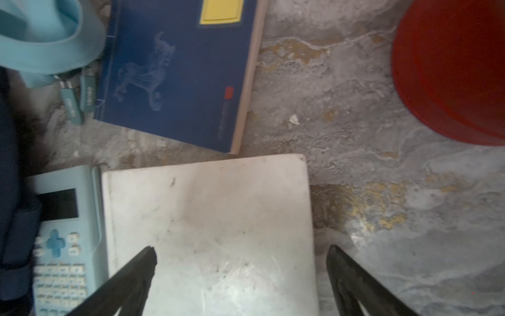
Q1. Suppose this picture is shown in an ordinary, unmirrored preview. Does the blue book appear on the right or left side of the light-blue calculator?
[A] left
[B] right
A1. B

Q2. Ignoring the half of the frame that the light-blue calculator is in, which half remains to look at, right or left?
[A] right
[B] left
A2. A

